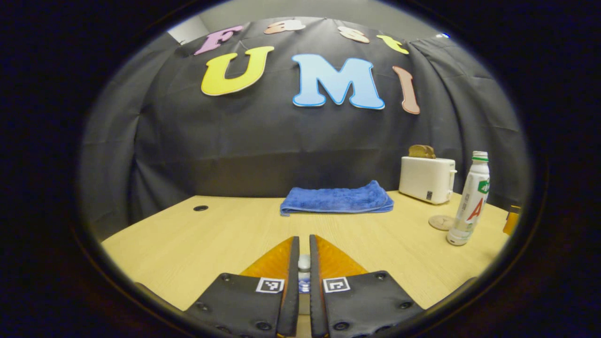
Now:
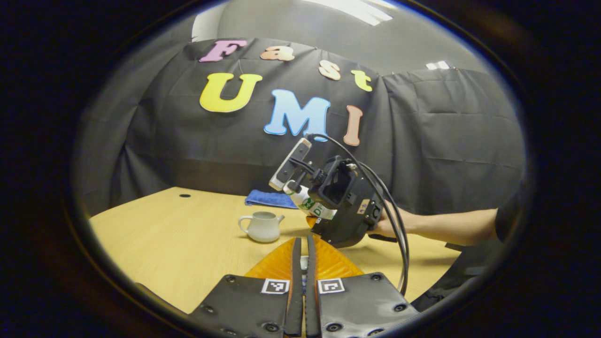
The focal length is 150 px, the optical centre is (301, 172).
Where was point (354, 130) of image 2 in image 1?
[410, 95]
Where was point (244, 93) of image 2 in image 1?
[255, 66]
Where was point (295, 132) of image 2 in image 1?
[338, 100]
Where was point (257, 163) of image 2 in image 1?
[293, 149]
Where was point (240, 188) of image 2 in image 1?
[275, 187]
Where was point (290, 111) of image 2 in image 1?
[324, 76]
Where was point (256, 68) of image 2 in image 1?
[263, 42]
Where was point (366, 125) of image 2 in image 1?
[420, 89]
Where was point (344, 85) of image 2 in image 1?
[377, 47]
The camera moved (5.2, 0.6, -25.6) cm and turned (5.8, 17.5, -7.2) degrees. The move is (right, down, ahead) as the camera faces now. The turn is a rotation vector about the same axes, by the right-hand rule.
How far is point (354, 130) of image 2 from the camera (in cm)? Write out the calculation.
Match in image 1: (410, 95)
Lens distortion: too large to triangulate
Depth by eye ≈ 96.2 cm
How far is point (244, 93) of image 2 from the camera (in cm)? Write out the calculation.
Match in image 1: (255, 66)
Lens distortion: too large to triangulate
Depth by eye ≈ 72.1 cm
